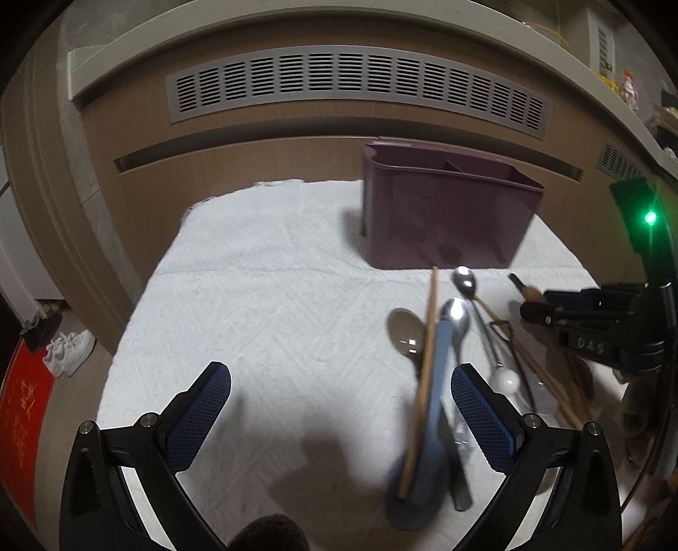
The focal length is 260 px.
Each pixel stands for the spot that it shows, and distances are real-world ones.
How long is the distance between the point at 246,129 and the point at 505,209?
1.108 feet

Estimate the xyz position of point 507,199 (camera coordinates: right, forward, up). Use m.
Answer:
(0.156, 0.197, 0.080)

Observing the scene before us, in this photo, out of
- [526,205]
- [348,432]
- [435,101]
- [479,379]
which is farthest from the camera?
[435,101]

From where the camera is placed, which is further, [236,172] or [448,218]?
[236,172]

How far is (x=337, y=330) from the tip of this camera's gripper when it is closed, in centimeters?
7.1

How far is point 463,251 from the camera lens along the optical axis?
0.240 meters

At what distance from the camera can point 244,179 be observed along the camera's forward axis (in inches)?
13.79

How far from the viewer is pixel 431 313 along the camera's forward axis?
0.678ft

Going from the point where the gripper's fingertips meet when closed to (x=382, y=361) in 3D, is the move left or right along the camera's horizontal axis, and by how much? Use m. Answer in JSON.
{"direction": "right", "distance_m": 0.031}

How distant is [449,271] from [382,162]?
0.131 m

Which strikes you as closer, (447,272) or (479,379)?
(479,379)

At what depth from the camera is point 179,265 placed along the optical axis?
25.3cm

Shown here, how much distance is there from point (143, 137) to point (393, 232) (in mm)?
403

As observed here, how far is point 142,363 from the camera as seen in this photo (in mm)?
166

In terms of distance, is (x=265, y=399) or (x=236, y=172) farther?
(x=236, y=172)

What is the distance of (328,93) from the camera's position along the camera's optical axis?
10.61 inches

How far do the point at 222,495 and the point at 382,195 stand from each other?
0.244m

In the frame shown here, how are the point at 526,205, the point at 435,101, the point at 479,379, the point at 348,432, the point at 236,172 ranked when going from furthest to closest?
the point at 236,172, the point at 435,101, the point at 526,205, the point at 348,432, the point at 479,379

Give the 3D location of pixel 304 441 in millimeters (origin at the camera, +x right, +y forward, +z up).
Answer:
(-22, 140, -96)

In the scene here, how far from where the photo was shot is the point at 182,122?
26.9cm

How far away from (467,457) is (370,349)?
107 mm

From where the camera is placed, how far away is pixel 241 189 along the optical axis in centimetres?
36.1

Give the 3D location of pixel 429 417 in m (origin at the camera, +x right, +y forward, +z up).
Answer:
(0.057, 0.146, -0.084)

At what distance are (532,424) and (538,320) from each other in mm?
148

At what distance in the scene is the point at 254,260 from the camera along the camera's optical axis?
0.850 feet

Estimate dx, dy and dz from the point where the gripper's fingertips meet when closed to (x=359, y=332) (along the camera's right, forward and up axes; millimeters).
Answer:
(15, 70, -2)

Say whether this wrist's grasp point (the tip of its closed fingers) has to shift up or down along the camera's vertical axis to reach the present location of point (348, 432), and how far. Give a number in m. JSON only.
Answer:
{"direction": "down", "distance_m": 0.057}
